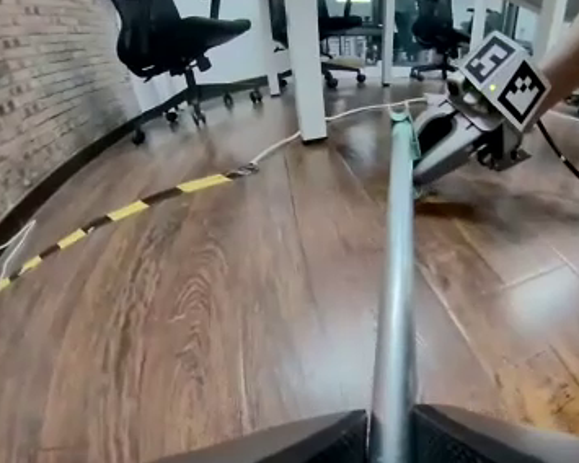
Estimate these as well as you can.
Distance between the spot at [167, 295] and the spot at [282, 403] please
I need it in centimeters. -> 17.1 cm
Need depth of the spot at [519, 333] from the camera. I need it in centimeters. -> 12.2 cm
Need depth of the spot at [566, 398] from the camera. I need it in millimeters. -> 69 mm
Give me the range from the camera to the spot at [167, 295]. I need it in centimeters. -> 25.4 cm
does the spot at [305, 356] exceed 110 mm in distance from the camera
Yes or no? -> yes
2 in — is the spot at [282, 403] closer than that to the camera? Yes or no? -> no
